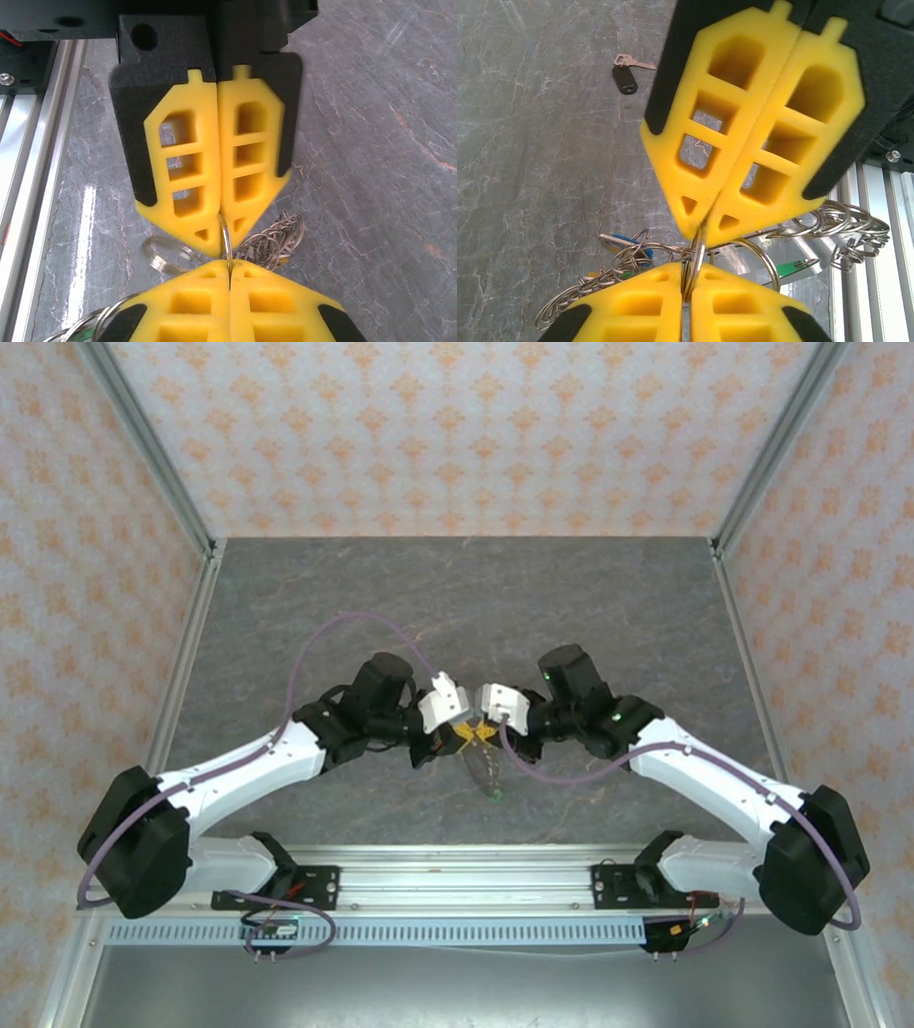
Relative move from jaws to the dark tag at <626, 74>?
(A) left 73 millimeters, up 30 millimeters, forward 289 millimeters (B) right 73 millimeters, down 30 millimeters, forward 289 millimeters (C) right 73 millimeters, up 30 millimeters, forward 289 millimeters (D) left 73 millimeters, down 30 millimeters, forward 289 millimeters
A
